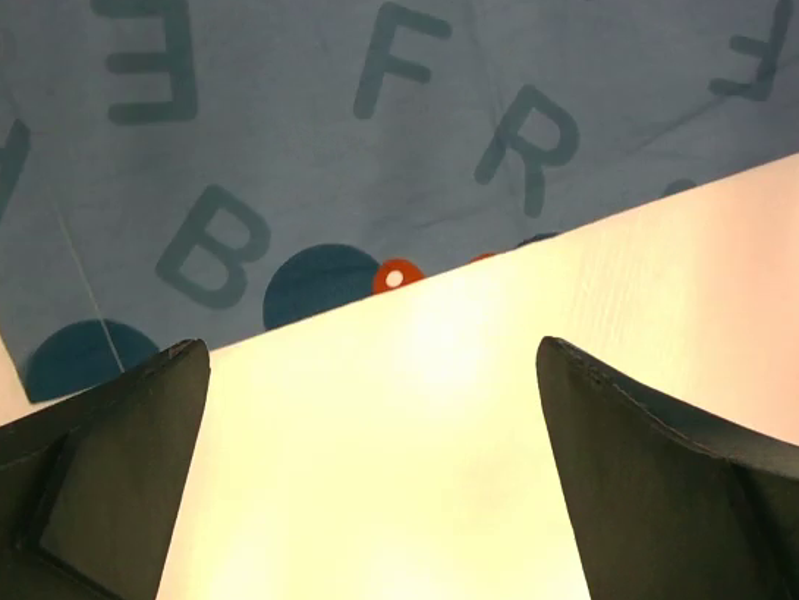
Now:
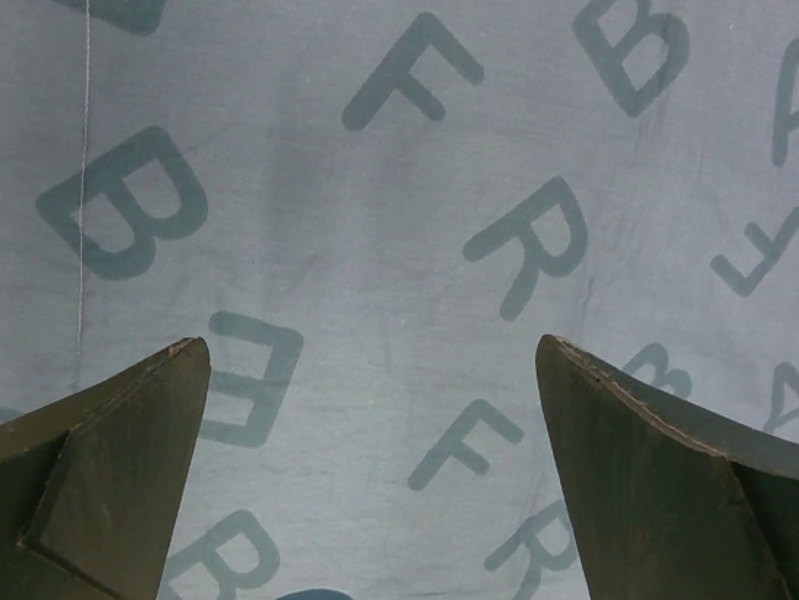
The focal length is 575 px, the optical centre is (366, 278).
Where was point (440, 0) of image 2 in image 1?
out of view
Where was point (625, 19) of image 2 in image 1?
out of view
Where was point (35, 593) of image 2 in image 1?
on the gripper
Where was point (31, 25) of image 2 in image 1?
out of view
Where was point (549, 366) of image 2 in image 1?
on the gripper
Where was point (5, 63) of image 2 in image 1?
out of view
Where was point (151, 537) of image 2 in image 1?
on the gripper
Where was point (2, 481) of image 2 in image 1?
on the gripper
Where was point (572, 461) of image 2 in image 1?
on the gripper
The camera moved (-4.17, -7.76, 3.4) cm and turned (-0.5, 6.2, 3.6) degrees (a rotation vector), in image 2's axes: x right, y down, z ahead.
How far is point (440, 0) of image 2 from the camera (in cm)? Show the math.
Same point in image 1: out of view, so can't triangulate
Estimated depth ≈ 23.2 cm
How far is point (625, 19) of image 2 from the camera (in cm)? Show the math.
Same point in image 1: out of view, so can't triangulate
Estimated depth ≈ 25.6 cm
